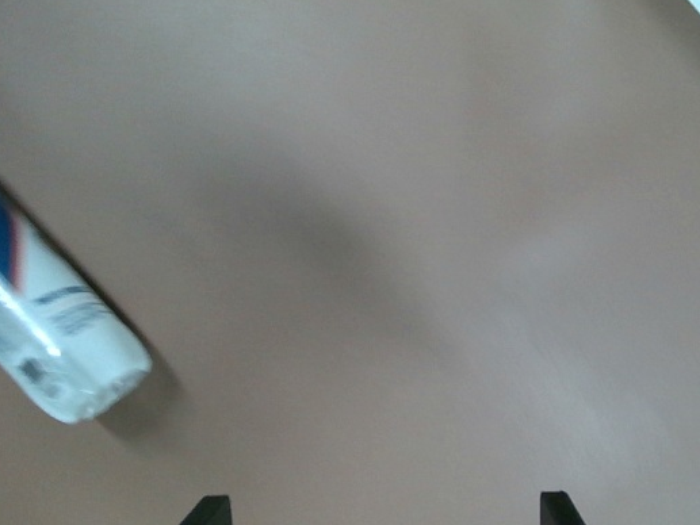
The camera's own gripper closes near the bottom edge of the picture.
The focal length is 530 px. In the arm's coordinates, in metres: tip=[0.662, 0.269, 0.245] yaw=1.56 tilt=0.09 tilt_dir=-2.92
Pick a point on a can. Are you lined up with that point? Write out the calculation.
Can: pixel (54, 351)
Going straight down, the gripper lands at: (411, 376)
Offset right in the image ≈ -0.230 m
Offset up in the image ≈ 0.032 m
Image right, in the arm's axes = (cos(yaw), sin(yaw)) = (cos(1.56), sin(1.56)) = (0.011, 1.000)
Image up, in the arm's axes = (-sin(yaw), cos(yaw)) = (-1.000, 0.011)
Move = offset right * image right + offset up * image up = -0.230 * (0.011, 1.000) + 0.032 * (-1.000, 0.011) = (-0.035, -0.230) m
New position = tip + move = (0.662, 0.269) + (-0.035, -0.230) = (0.627, 0.039) m
Length of the move = sqrt((-0.035)^2 + (-0.230)^2) = 0.233 m
Lined up (within 0.02 m)? 0.233 >= 0.02, so no
